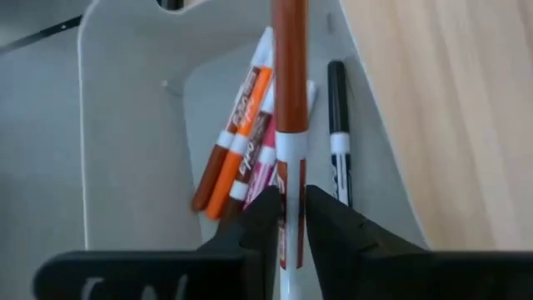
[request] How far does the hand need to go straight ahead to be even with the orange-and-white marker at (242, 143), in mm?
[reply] 72 millimeters
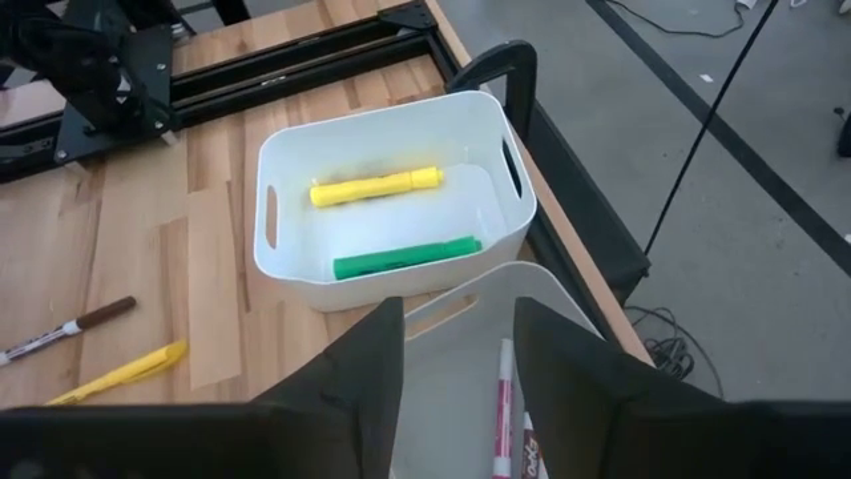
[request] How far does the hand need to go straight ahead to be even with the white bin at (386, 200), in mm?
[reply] 289 millimeters
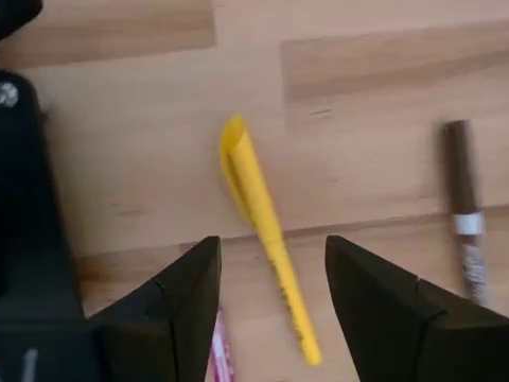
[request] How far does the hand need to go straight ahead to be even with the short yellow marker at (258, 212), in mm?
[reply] 61 millimeters
